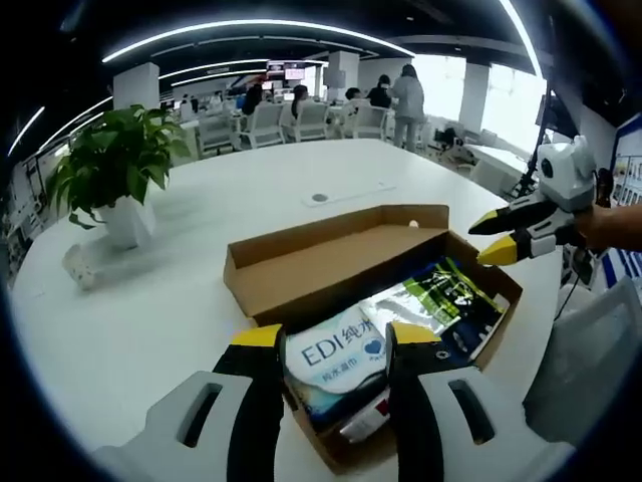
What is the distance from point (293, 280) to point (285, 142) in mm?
2742

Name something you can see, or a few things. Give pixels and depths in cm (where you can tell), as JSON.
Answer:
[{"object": "small white cup", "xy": [80, 266]}, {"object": "brown shoe box", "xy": [331, 454]}, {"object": "silver-green pack", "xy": [431, 291], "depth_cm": 22.3}, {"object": "potted green plant", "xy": [105, 171]}]

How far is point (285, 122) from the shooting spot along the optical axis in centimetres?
261.4

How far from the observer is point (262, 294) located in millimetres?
202

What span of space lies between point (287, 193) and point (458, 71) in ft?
18.119

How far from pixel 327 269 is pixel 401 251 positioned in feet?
0.299

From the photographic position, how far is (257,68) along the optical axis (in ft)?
15.588

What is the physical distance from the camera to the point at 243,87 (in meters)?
4.901

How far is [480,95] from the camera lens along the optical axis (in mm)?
3075

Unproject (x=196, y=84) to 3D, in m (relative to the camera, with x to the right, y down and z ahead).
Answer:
(-4.018, -4.400, 4.191)

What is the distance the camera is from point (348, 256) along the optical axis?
0.896 feet

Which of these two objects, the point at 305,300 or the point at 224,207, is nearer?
the point at 305,300

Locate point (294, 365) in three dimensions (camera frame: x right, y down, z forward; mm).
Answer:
(-32, 116, 160)

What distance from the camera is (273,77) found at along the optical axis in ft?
8.505

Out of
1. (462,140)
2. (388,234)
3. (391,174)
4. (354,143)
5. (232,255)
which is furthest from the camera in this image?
(462,140)

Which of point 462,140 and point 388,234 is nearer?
point 388,234

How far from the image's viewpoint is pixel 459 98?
11.590ft

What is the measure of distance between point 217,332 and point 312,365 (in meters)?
0.151
